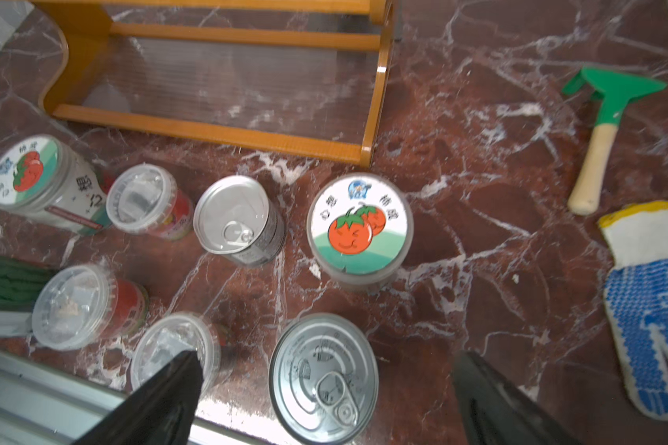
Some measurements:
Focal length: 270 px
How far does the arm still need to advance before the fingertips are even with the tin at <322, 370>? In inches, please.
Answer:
2.2 in
